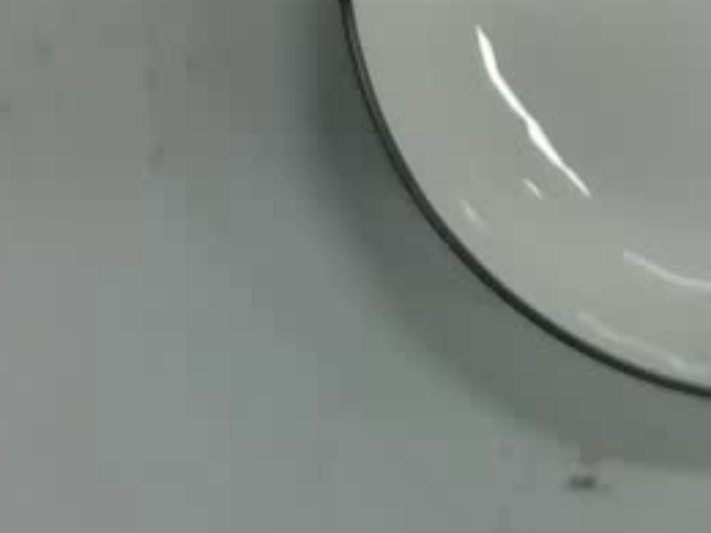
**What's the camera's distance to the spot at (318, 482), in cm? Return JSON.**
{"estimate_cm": 35.4}

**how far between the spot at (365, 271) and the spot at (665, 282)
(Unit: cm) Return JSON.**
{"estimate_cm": 6.4}

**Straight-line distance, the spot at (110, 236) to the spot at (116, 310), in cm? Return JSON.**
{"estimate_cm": 1.6}

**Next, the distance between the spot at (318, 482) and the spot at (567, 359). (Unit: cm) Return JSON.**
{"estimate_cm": 6.0}

